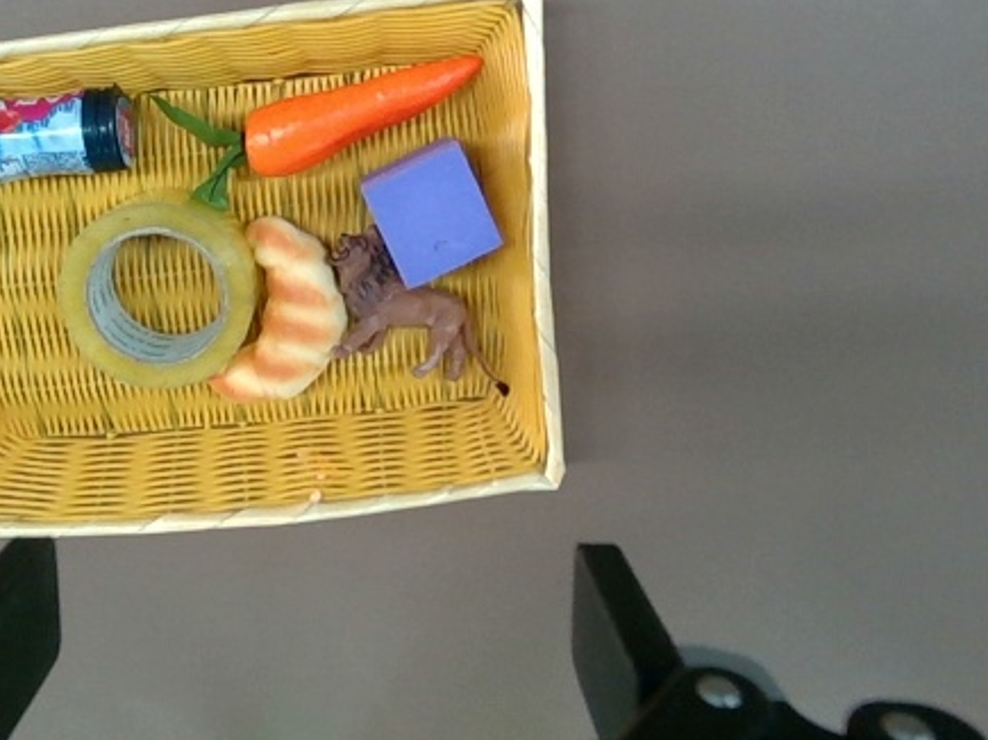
Estimate how far the striped croissant toy at 303,318 sits to the left or right of the gripper tips. Use inches. 1.3 inches to the left.
How much do the fingers need to go left or right to get in line with the tape at 141,355 in inches? 5.0 inches to the left.
From the tips of the fingers, how far forward along the approach axis is the tape at 141,355 in inches? Approx. 13.8 inches.
how far do I still have to push forward to be even with the striped croissant toy at 303,318
Use inches. Approx. 13.9 inches.
